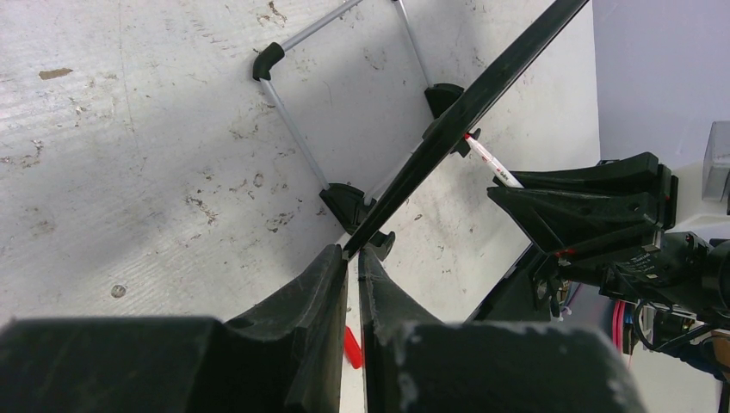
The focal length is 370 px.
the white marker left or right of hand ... right
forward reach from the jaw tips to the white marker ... 151 millimetres
